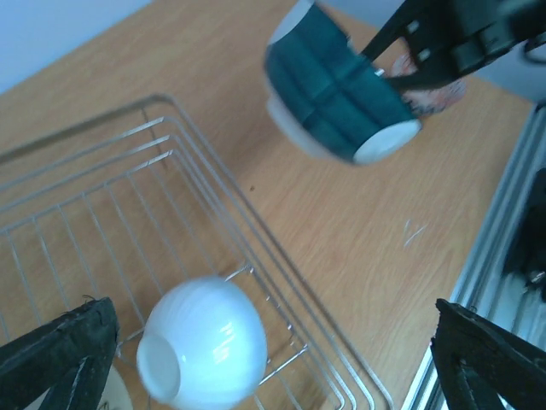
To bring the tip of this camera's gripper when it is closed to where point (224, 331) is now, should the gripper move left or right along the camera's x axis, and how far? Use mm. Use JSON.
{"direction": "left", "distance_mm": 37}

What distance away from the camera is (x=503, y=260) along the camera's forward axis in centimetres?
43.6

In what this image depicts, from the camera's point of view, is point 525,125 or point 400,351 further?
point 525,125

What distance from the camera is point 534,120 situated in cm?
56.7

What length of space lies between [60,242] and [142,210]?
0.10 m

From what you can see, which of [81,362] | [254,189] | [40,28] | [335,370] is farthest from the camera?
[40,28]

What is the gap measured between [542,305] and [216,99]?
53.0 centimetres

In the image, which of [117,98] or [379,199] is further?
[117,98]

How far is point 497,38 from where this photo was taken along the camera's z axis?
19.9cm

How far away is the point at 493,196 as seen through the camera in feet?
1.59

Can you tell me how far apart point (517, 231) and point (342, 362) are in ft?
1.01

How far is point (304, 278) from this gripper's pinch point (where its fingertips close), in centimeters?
32.0

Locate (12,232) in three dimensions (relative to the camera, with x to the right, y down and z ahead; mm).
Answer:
(-320, 37, 410)

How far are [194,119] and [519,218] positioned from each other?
493mm

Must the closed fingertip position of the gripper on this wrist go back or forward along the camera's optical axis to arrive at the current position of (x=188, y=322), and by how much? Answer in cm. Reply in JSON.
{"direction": "forward", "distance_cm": 16.5}

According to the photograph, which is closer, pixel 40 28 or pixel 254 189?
pixel 254 189

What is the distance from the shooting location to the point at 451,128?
1.778ft

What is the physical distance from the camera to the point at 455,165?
0.51 m

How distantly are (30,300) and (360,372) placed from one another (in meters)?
0.38

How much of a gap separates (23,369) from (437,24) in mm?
274

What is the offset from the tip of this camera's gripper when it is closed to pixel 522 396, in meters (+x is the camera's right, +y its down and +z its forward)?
(0.045, 0.002, -0.035)

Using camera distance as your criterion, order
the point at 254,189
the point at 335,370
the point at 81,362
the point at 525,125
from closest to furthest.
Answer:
the point at 81,362, the point at 335,370, the point at 254,189, the point at 525,125

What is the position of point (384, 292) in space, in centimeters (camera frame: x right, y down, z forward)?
(13.9, 11.0, 40.7)

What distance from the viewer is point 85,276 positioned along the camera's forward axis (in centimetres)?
39.1

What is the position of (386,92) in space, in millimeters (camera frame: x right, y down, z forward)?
(60, -57, 171)

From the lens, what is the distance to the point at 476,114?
0.56 meters

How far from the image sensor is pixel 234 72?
0.57 meters
